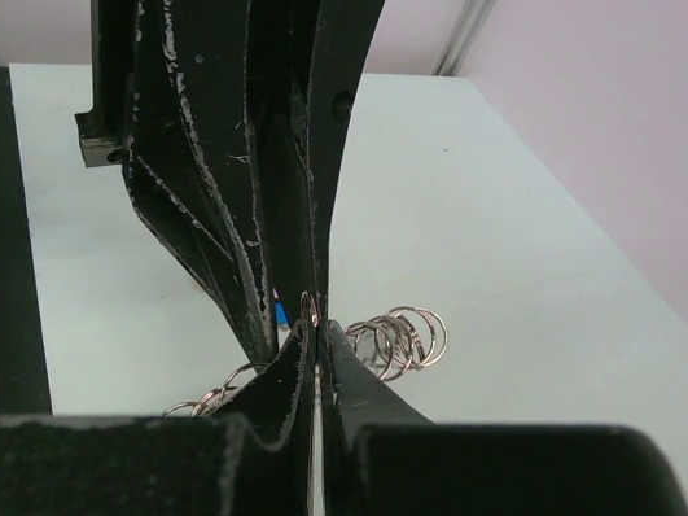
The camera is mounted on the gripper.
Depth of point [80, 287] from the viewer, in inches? 16.4 in.
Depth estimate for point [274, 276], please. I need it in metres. Approximately 0.164 m.
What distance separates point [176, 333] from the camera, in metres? 0.415 m.
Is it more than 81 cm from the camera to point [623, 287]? No.
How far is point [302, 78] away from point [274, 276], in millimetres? My estimate is 61 mm.
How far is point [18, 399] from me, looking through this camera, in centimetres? Estimated at 34.6 cm.
